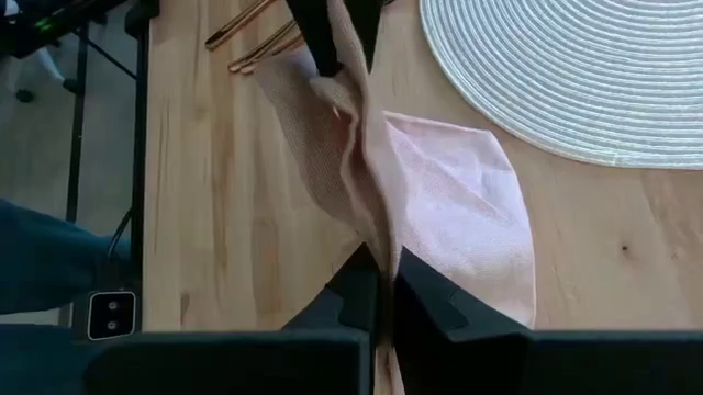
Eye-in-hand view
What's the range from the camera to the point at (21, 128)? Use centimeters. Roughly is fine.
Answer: Estimated at 186 cm.
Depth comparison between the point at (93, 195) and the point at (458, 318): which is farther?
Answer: That would be the point at (93, 195).
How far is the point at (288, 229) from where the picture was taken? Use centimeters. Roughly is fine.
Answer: 32 cm from the camera.
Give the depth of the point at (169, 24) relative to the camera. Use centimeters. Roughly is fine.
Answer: The camera is 45 cm from the point at (169, 24).
